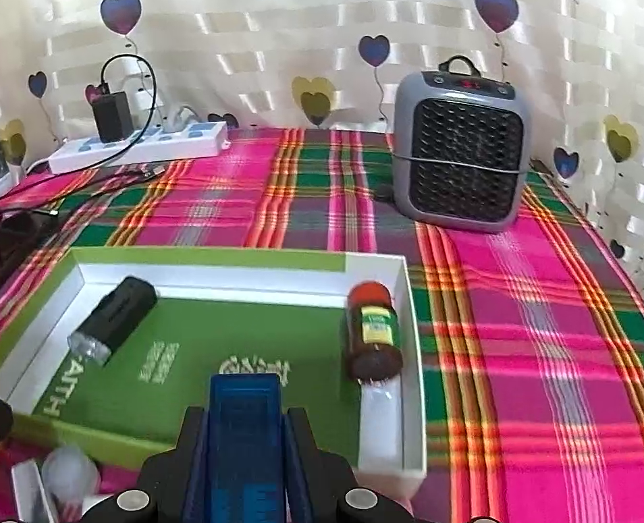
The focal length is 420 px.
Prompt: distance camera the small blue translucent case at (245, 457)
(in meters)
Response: The distance between the lens and the small blue translucent case at (245, 457) is 0.103 m.

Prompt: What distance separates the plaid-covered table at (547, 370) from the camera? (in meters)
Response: The plaid-covered table at (547, 370) is at a depth of 0.229 m.

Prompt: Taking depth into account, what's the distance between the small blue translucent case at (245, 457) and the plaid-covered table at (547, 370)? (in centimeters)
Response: Between the small blue translucent case at (245, 457) and the plaid-covered table at (547, 370), the distance is 20.8 cm.

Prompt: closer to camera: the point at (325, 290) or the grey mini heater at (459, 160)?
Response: Looking at the point at (325, 290) and the grey mini heater at (459, 160), what sits nearer the lens is the point at (325, 290).

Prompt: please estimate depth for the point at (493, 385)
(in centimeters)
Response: The depth of the point at (493, 385) is 22.1 cm.

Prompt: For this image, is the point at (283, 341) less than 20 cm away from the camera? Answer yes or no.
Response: no

